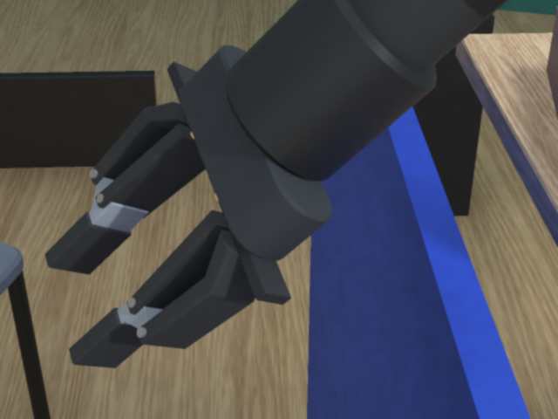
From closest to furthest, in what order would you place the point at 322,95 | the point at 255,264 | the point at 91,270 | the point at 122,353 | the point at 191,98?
the point at 322,95 < the point at 255,264 < the point at 191,98 < the point at 122,353 < the point at 91,270

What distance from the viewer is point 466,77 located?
2121mm

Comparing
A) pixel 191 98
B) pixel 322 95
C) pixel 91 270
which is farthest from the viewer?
pixel 91 270

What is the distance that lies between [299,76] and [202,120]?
63 mm

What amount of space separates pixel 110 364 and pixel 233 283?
0.094 m

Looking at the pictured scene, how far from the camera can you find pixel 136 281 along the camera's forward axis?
209.9 cm

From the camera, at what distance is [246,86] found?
345 mm

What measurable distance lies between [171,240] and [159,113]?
6.081ft

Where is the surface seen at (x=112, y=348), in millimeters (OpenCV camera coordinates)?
(-76, 64, 413)

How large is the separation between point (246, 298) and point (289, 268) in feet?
5.807

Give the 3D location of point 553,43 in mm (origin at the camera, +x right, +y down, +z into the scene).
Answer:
(301, -182, 986)

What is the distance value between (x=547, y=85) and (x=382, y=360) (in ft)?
1.642

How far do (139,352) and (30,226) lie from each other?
0.588 m

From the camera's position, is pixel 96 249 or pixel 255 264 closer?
pixel 255 264

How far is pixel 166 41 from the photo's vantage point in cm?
335.1

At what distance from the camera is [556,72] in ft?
3.103

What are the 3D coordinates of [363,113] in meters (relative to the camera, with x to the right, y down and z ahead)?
(0.031, -0.036, 0.335)

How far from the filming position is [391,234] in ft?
1.820

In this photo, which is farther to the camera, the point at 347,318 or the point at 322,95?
the point at 347,318

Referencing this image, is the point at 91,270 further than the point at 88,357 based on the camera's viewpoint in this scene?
Yes

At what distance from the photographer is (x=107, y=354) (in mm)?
416

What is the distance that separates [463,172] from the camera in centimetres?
226.1

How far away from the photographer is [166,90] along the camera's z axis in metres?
2.988
